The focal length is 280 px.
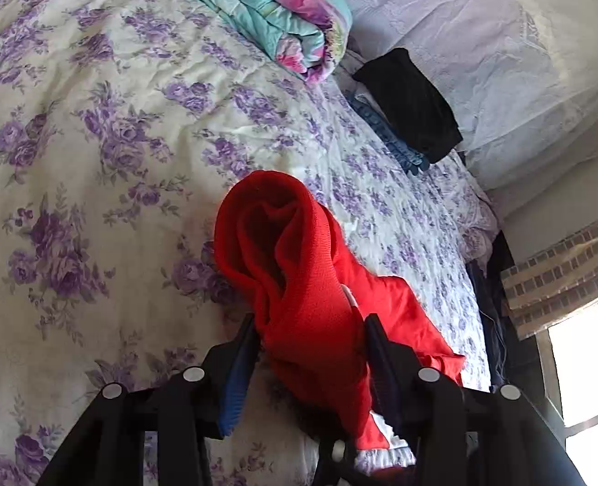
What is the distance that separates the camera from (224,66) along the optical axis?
0.257 m

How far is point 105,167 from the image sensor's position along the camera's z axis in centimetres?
12.4

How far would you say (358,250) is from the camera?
0.325 metres

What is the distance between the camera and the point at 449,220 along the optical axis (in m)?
0.805

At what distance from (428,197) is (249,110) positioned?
0.640m

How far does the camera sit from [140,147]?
0.486ft

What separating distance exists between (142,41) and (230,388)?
0.278 meters

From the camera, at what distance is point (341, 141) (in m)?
0.424

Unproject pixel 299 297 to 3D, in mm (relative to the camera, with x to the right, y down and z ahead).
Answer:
(0, 17, 86)

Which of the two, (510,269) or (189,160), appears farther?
(510,269)

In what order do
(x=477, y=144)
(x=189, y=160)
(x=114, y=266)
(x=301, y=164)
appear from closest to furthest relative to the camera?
(x=114, y=266)
(x=189, y=160)
(x=301, y=164)
(x=477, y=144)

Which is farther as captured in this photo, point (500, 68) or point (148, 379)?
point (500, 68)

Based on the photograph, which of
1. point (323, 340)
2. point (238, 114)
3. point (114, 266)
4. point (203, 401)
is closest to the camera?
point (203, 401)

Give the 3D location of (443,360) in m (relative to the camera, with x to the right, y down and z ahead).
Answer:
(0.181, 0.148, 0.301)

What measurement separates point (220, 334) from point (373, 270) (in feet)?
0.764

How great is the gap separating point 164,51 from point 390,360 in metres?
0.290

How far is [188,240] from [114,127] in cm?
8.7

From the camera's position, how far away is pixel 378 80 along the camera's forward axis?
56.6 centimetres

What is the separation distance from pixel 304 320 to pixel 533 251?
1294 millimetres

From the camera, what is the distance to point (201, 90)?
8.49 inches

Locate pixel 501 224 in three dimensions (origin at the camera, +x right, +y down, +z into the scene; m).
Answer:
(0.888, -0.091, 1.015)

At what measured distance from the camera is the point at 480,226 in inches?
36.45

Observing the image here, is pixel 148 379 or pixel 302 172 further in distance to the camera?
pixel 302 172
